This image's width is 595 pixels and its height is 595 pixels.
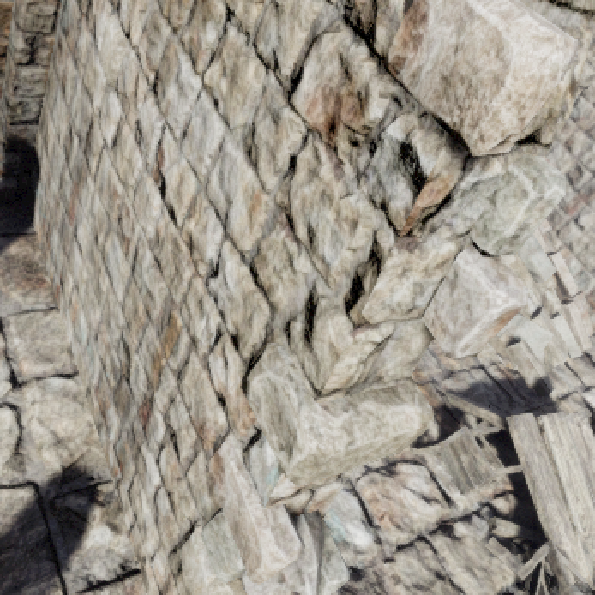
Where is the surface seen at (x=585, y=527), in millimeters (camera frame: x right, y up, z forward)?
(3258, -2607, 6697)

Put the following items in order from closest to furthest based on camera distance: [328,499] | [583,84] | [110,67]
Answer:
[328,499]
[110,67]
[583,84]

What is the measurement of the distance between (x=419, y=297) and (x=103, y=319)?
3241 mm

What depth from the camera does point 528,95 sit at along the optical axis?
1.61 meters

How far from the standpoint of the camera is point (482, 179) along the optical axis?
208 cm

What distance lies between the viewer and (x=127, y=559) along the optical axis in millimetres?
4697

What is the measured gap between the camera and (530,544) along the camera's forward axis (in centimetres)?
676

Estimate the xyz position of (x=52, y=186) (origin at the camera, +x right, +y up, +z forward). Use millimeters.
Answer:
(-2618, 1193, 5590)

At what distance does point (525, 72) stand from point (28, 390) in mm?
5147

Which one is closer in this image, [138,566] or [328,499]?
[328,499]

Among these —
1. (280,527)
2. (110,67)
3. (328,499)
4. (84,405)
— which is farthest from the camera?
(84,405)

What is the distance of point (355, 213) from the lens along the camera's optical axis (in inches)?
86.5

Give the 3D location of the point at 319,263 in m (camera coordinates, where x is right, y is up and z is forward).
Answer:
(0.09, 0.16, 2.40)

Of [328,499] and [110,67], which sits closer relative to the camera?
[328,499]

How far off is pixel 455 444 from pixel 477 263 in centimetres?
517

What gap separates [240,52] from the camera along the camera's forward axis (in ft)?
8.92

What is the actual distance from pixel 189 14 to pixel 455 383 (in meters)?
6.52

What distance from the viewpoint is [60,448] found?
16.5ft

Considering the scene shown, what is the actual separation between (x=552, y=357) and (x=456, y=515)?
4175mm

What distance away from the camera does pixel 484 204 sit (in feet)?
7.23

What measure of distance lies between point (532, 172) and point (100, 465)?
452cm

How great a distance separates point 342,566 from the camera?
11.4 feet

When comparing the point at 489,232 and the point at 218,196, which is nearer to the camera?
the point at 489,232
